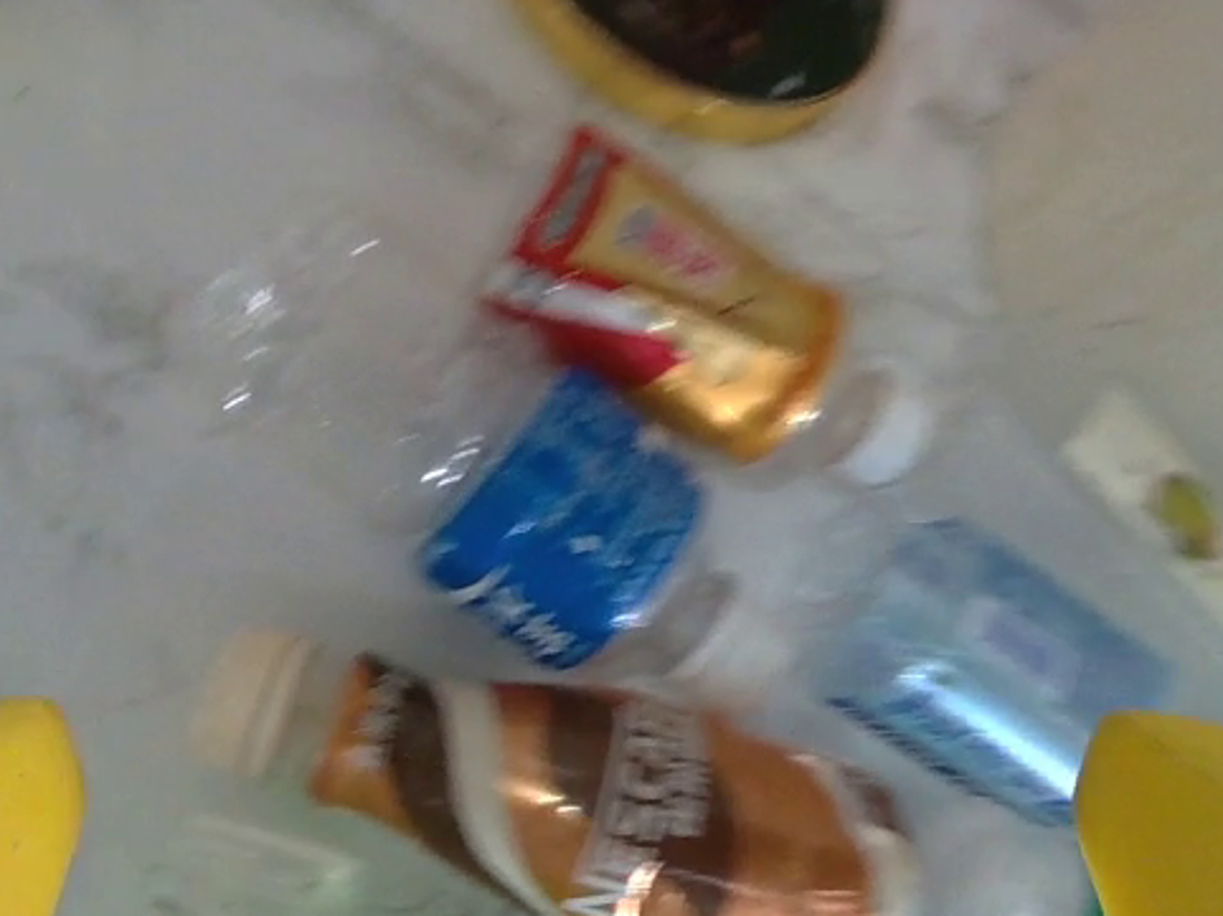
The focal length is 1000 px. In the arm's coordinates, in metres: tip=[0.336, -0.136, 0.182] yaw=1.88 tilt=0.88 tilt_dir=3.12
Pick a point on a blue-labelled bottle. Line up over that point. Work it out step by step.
Blue-labelled bottle: pixel (567, 516)
Where the gripper would land: (348, 752)
Offset right in the image ≈ 0.039 m
Offset up in the image ≈ 0.050 m
Image right, in the arm's axes = (cos(yaw), sin(yaw)) = (cos(1.88), sin(1.88)) = (-0.304, 0.953)
Image up, in the arm's axes = (-sin(yaw), cos(yaw)) = (-0.953, -0.304)
Move = offset right × image right + offset up × image up = 0.039 × (-0.304, 0.953) + 0.050 × (-0.953, -0.304) = (-0.060, 0.022) m
Target = tip + move = (0.336, -0.136) + (-0.060, 0.022) = (0.276, -0.114) m
Length of the move = √((-0.060)² + 0.022²) = 0.064 m
Lined up before the move (within 0.02 m)? 0.064 ≥ 0.02, so no
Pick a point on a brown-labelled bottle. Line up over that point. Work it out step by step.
Brown-labelled bottle: pixel (622, 820)
Where the gripper would land: (348, 752)
Offset right in the image ≈ 0.055 m
Offset up in the image ≈ -0.012 m
Image right, in the arm's axes = (cos(yaw), sin(yaw)) = (cos(1.88), sin(1.88)) = (-0.304, 0.953)
Image up, in the arm's axes = (-sin(yaw), cos(yaw)) = (-0.953, -0.304)
Move = offset right × image right + offset up × image up = 0.055 × (-0.304, 0.953) + (-0.012) × (-0.953, -0.304) = (-0.005, 0.056) m
Target = tip + move = (0.336, -0.136) + (-0.005, 0.056) = (0.331, -0.080) m
Length of the move = √((-0.005)² + 0.056²) = 0.056 m
Lined up before the move (within 0.02 m)? 0.056 ≥ 0.02, so no
